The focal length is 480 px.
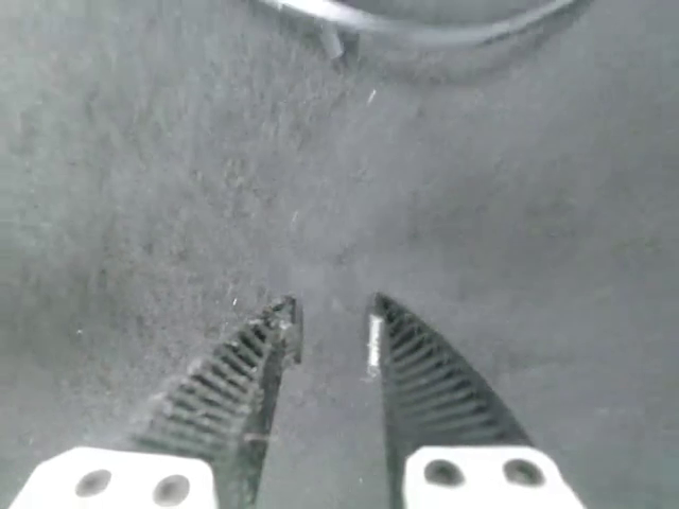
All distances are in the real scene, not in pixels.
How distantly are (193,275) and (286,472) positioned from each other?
0.317ft

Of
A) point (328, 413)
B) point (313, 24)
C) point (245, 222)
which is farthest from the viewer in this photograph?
point (328, 413)

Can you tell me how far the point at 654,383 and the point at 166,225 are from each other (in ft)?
0.61

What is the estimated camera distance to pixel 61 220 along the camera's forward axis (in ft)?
0.52

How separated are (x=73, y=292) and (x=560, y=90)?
170 millimetres

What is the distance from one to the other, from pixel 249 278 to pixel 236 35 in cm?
7.6

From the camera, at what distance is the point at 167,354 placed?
17.9cm

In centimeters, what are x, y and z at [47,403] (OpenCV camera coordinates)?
(-11.2, 6.1, 18.9)

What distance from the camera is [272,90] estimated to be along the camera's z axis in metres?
0.14

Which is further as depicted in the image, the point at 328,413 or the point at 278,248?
the point at 328,413

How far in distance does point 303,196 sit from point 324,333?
0.171 ft

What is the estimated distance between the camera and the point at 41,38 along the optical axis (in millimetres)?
136

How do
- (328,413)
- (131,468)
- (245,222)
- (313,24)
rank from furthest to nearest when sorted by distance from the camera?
(328,413) → (245,222) → (313,24) → (131,468)

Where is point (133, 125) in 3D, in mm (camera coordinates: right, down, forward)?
(-60, -37, 145)

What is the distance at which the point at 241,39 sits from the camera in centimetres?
13.6

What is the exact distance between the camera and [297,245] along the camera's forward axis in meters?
0.16

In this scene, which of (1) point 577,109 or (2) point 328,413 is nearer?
(1) point 577,109

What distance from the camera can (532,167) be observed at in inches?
5.90

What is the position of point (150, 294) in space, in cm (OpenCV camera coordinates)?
(-6.4, 1.6, 16.9)

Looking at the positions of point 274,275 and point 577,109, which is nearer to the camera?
point 577,109

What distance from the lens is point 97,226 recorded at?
0.520 ft

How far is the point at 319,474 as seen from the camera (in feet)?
0.67

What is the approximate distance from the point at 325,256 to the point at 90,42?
93 millimetres
